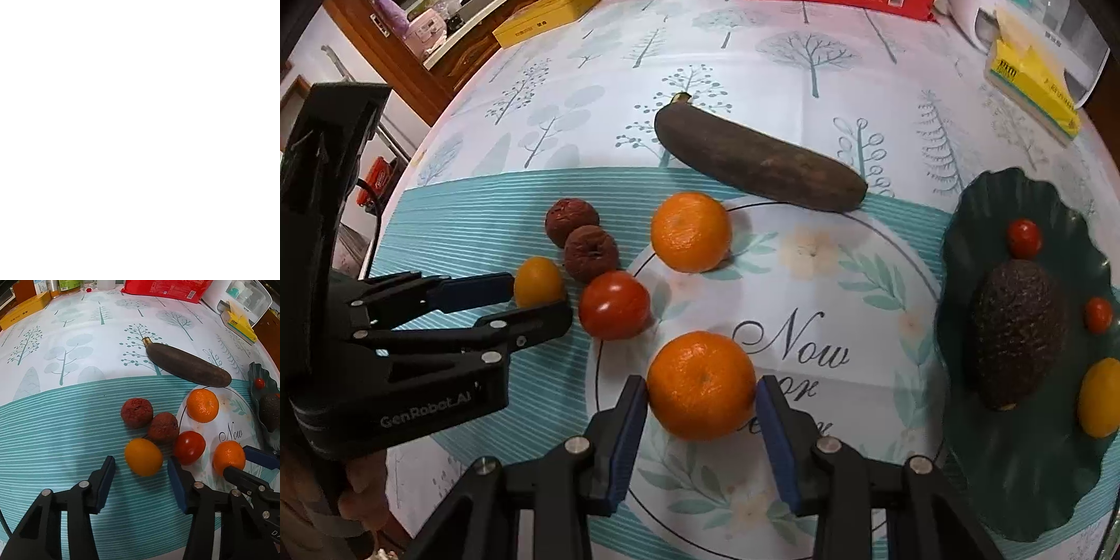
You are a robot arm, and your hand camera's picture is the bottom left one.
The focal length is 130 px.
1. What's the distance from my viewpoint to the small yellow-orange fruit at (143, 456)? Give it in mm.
104 mm
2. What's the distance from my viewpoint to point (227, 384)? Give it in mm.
163 mm
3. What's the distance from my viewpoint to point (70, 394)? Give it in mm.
138 mm
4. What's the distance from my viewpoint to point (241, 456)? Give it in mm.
111 mm
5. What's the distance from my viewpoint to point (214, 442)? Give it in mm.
149 mm
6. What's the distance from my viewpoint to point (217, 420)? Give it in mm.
159 mm
